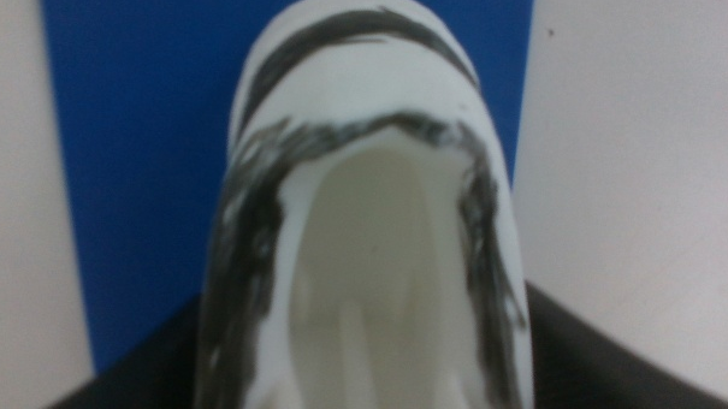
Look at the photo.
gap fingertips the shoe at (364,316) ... 0.4 inches
